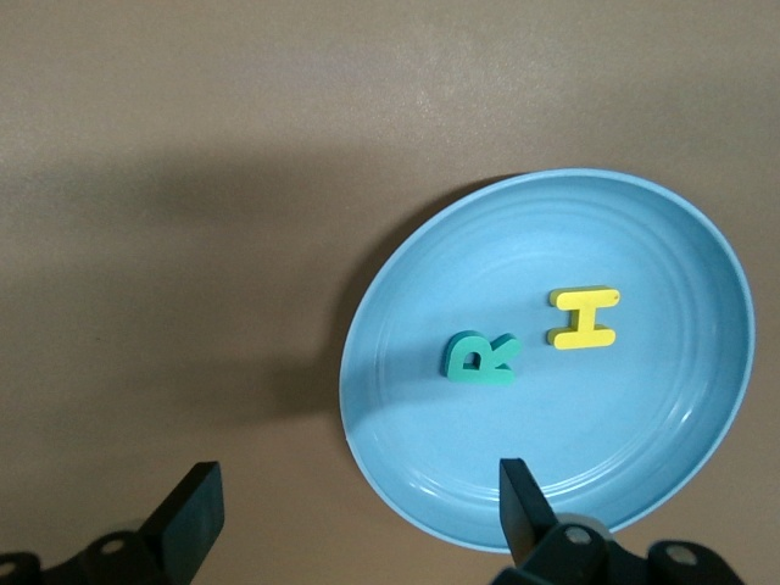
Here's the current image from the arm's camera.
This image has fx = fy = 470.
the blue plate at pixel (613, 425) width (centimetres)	19
